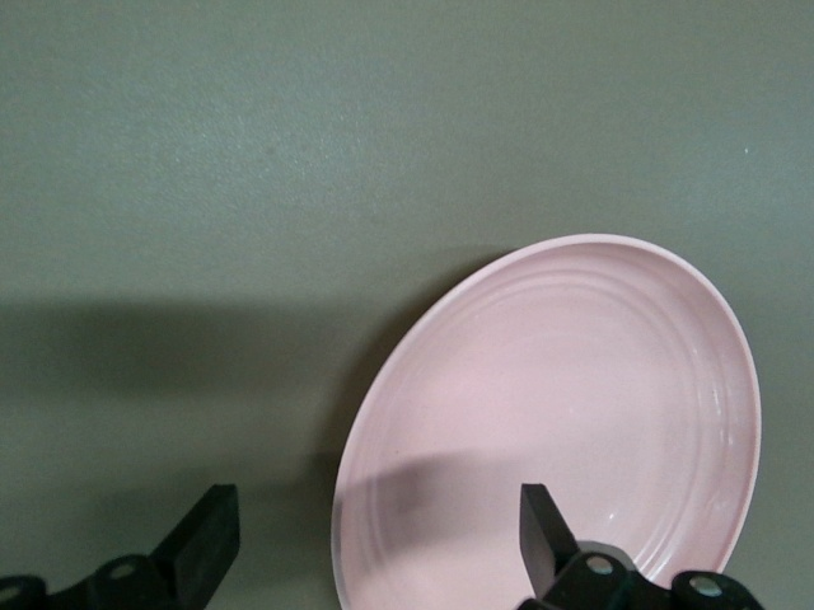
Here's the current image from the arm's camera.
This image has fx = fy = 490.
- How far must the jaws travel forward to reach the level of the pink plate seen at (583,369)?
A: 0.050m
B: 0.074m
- A: 0.050m
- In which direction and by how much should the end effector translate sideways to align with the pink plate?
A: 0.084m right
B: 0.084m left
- A: 0.084m right
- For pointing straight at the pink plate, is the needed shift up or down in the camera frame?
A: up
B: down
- A: up
